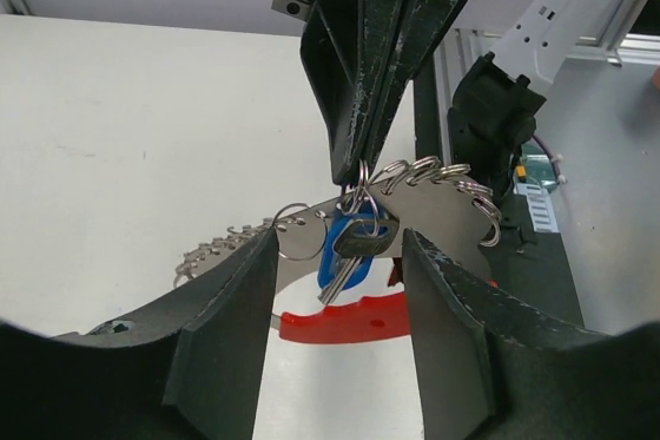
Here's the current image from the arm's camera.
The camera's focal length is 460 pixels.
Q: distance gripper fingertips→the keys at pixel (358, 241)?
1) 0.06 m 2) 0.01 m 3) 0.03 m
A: 3) 0.03 m
